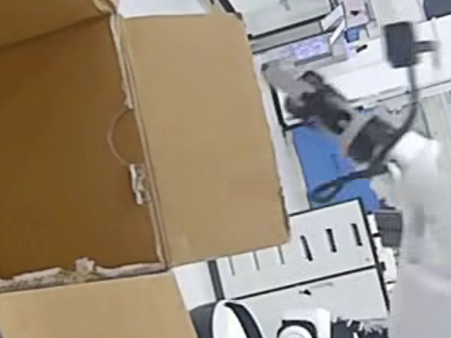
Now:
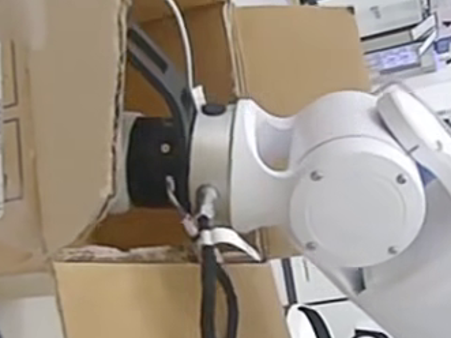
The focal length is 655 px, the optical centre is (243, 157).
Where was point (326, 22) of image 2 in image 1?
[214, 28]
